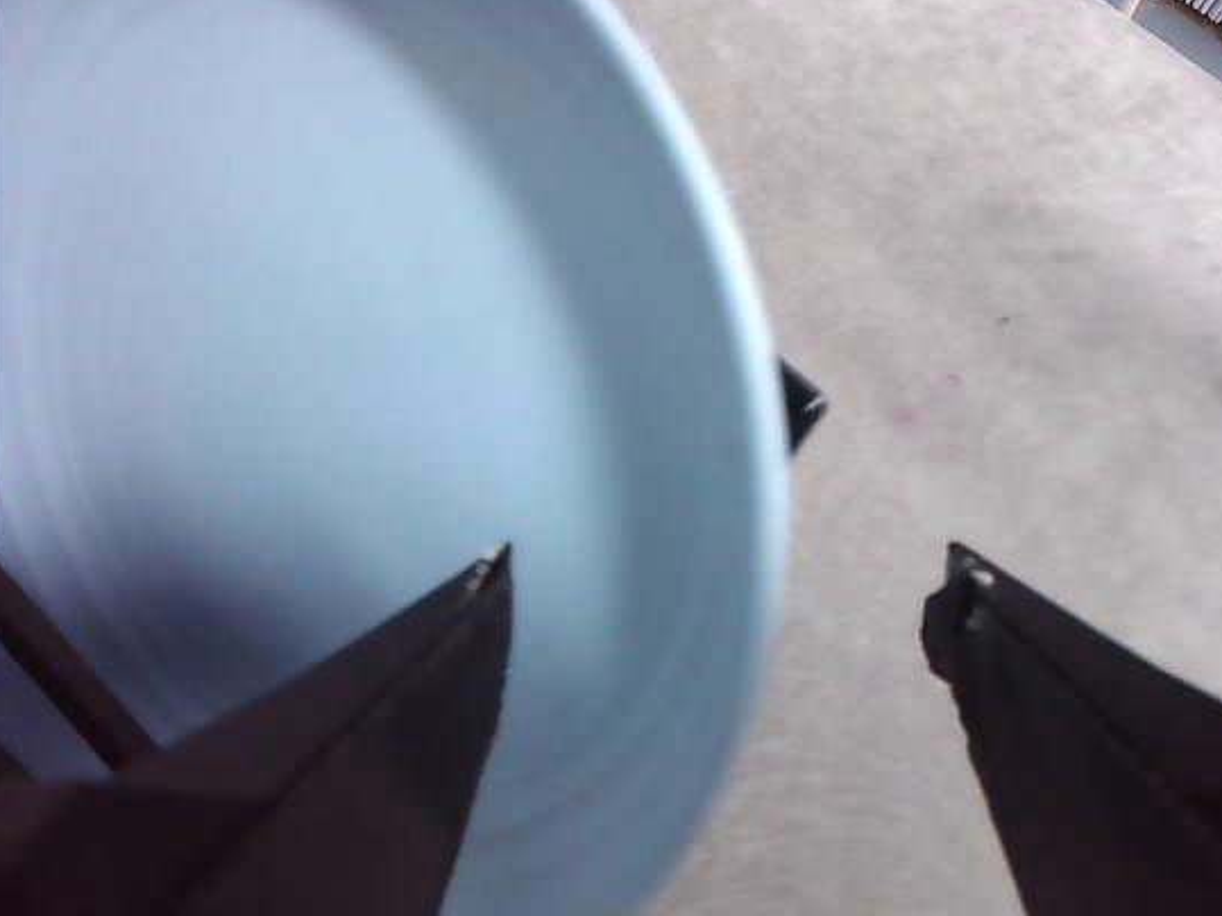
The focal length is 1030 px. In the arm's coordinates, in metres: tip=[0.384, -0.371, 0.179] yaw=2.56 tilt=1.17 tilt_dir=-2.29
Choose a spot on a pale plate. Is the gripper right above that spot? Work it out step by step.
Pale plate: pixel (372, 282)
Spot straight below the gripper: (628, 761)
Gap right in the image ~ -0.060 m
Gap up in the image ~ 0.077 m
Image right, in the arm's axes = (cos(yaw), sin(yaw)) = (cos(2.56), sin(2.56)) = (-0.836, 0.549)
Image up, in the arm's axes = (-sin(yaw), cos(yaw)) = (-0.549, -0.836)
Move = gap right * image right + gap up * image up = -0.060 * (-0.836, 0.549) + 0.077 * (-0.549, -0.836) = (0.008, -0.097) m
New position = tip + move = (0.384, -0.371) + (0.008, -0.097) = (0.392, -0.468) m
Length of the move = sqrt(0.008**2 + (-0.097)**2) = 0.097 m
Lined up (within 0.02 m)? 0.097 >= 0.02, so no
